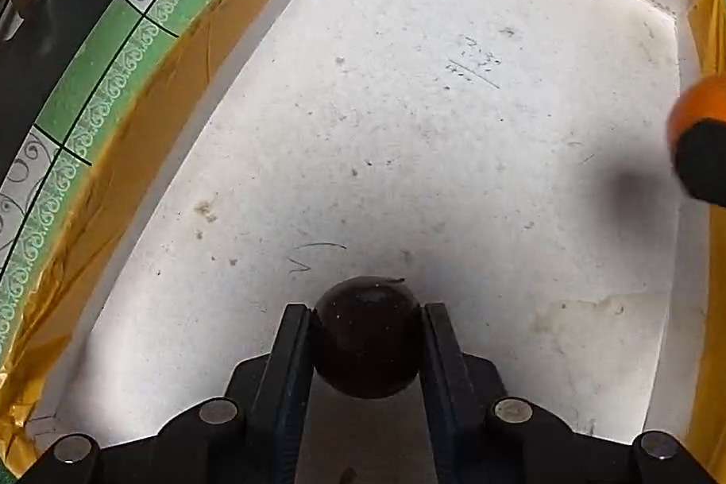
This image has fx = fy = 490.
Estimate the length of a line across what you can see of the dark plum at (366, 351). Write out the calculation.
Physical span ≈ 3.0 cm
Edge pixels: (366, 276), (366, 399)
Span in pixels = 399 − 276 = 123 px
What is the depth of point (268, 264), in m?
0.14
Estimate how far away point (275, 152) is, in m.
0.16
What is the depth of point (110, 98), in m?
0.15
